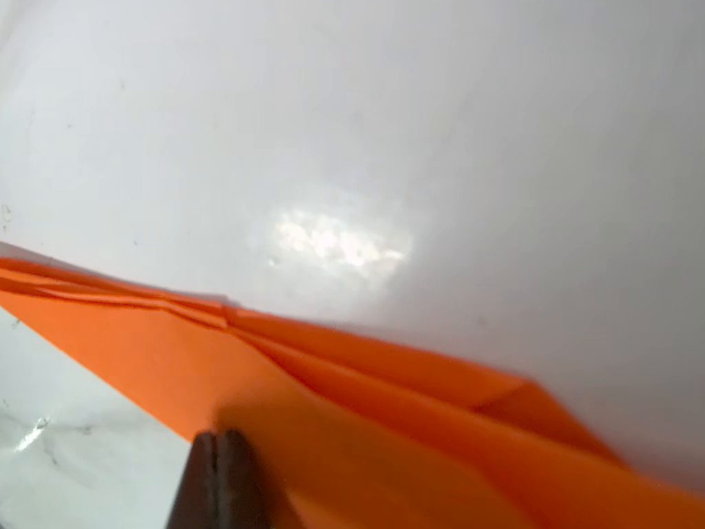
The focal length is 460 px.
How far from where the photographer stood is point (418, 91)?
0.179 feet

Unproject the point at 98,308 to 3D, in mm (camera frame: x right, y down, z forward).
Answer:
(-58, 10, 96)

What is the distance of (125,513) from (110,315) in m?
0.077

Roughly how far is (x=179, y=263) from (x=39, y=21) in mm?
51

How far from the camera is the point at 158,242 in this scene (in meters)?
0.083

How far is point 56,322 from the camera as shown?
0.108 metres

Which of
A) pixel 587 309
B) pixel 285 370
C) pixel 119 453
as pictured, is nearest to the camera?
pixel 587 309

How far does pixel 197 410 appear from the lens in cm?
9.6

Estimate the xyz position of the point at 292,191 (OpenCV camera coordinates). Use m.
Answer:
(-0.009, -0.010, 0.067)

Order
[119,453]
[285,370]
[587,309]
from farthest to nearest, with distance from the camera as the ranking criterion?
[119,453] > [285,370] > [587,309]

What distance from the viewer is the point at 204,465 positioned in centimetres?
8.2

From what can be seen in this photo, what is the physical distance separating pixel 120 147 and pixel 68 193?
2.4 cm

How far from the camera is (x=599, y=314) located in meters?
0.060

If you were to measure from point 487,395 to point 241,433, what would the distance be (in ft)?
0.154

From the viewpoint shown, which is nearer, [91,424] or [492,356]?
[492,356]

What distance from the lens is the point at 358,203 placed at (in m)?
0.064

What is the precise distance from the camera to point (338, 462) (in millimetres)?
81

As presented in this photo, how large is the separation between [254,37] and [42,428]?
0.157 meters

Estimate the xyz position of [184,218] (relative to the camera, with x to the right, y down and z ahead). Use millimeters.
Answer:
(-30, -7, 77)

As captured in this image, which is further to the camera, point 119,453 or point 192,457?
point 119,453

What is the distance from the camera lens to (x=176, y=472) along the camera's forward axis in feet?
0.378

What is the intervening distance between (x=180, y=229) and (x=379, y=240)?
0.037m
